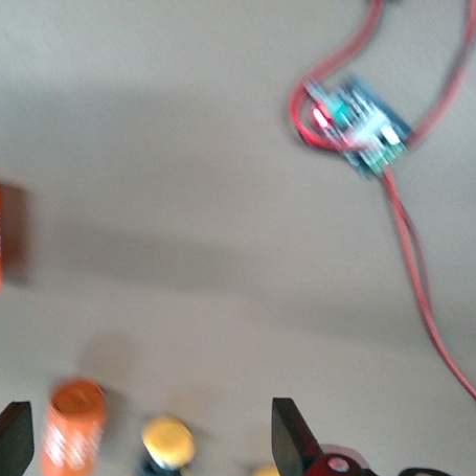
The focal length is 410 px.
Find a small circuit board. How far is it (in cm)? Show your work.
Pixel: (352, 115)
Edge pixels: (319, 84), (395, 160)
Span in pixels = √((395 − 319)² + (160 − 84)²) = 107 px
Actual span ≈ 6.1 cm
Distance = focal length × actual span ÷ span in pixels = 410 × 6.1 ÷ 107 = 23.4 cm
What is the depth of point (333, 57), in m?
0.225
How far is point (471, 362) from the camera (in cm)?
27.6
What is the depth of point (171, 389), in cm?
33.3
